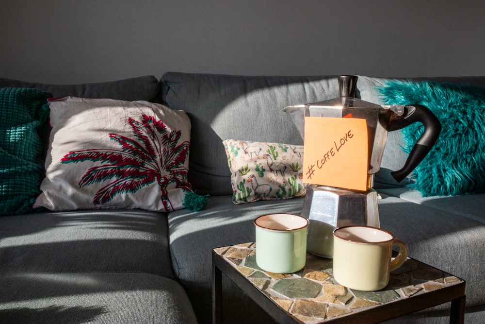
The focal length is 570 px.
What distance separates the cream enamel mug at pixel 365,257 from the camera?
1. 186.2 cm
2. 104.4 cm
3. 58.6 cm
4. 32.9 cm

3. 58.6 cm

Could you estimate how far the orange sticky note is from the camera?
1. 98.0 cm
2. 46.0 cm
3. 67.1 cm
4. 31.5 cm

3. 67.1 cm

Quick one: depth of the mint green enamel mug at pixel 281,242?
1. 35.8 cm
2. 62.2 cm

2. 62.2 cm

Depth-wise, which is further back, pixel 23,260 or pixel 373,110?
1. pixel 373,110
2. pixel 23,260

2. pixel 23,260

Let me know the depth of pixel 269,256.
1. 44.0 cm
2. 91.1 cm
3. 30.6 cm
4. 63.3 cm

4. 63.3 cm

